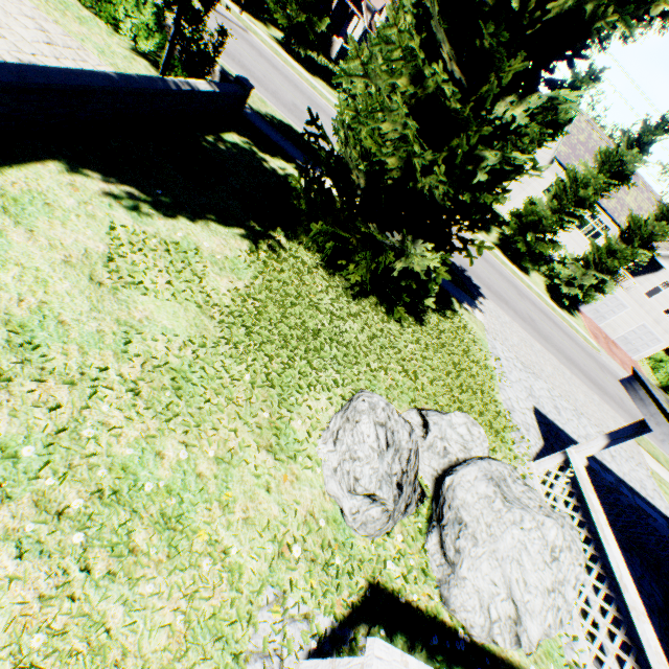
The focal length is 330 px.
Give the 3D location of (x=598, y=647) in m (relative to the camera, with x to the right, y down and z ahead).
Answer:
(4.44, 5.26, 5.62)

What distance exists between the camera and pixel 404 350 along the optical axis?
773 cm

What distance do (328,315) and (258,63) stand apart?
16.1 m

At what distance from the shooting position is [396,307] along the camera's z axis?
7953 millimetres

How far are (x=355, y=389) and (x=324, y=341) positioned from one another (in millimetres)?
1025

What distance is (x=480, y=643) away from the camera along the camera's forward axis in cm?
431

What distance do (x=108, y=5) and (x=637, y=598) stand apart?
624 inches

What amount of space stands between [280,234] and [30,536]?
6.28m

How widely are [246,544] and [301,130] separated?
14688mm

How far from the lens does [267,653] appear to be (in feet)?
9.71

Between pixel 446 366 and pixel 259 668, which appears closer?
pixel 259 668

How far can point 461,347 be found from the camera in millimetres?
9594

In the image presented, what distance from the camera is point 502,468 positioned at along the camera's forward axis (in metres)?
5.01

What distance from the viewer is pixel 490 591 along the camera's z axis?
390 cm

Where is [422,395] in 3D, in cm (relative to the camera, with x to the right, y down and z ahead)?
(184, 127, 696)

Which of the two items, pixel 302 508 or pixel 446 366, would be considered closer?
pixel 302 508

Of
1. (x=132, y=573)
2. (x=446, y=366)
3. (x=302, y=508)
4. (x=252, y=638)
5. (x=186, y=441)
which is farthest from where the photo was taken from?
(x=446, y=366)

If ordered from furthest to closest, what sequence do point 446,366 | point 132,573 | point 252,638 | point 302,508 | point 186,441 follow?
1. point 446,366
2. point 302,508
3. point 186,441
4. point 252,638
5. point 132,573

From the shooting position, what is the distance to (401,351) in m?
7.64

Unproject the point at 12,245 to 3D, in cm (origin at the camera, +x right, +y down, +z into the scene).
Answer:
(-364, -101, 378)

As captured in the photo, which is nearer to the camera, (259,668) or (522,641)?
(259,668)

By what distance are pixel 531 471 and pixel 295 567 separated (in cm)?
669

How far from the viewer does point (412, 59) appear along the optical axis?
5.55m
